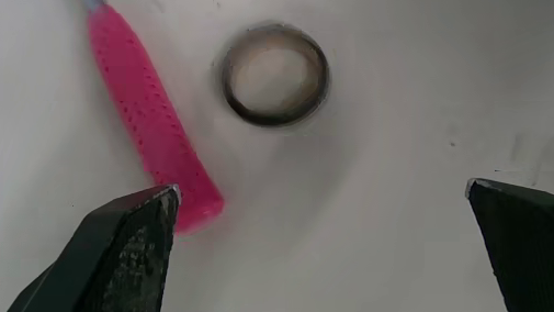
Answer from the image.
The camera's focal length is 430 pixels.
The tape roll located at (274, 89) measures 4.2 cm across.
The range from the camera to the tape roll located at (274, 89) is 17.0 cm.
